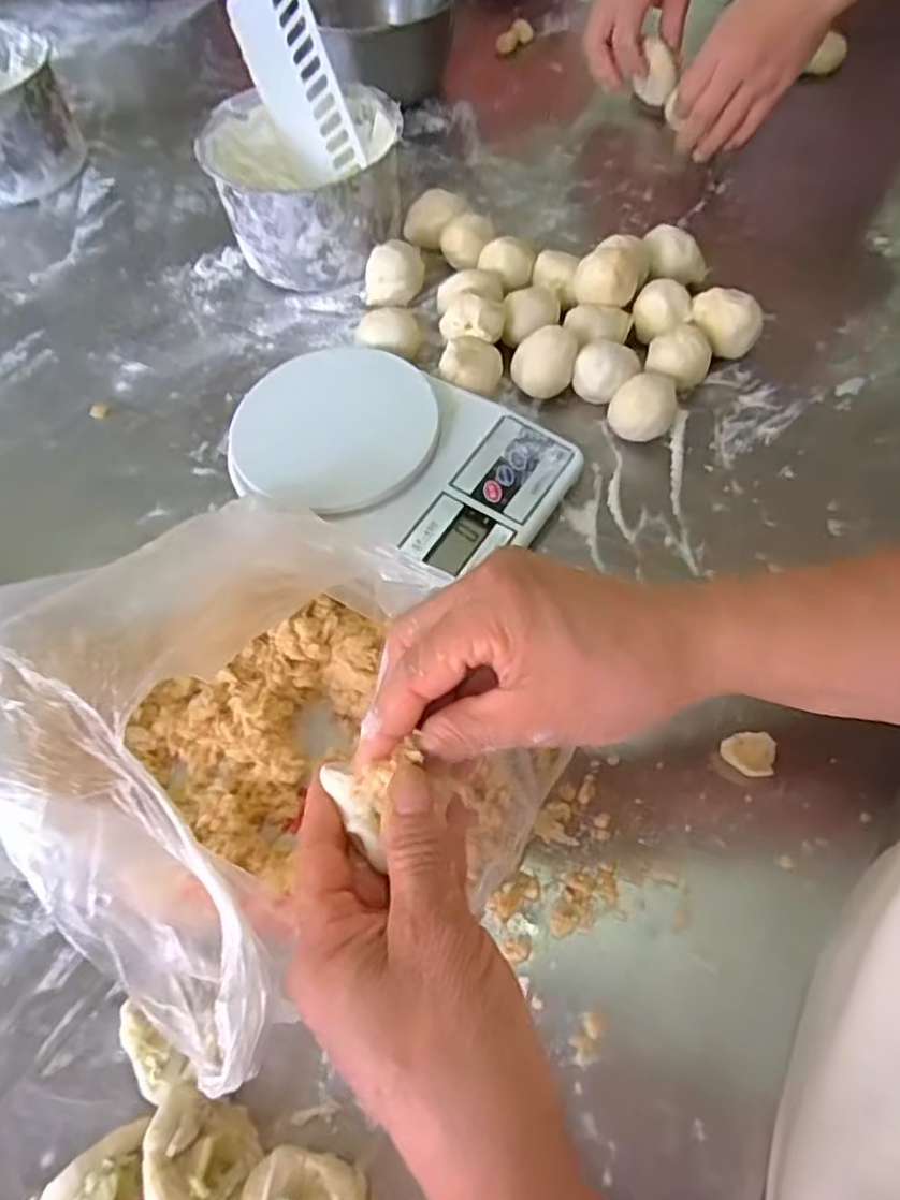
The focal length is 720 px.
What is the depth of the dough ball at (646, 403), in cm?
48.0
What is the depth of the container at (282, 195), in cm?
57.5
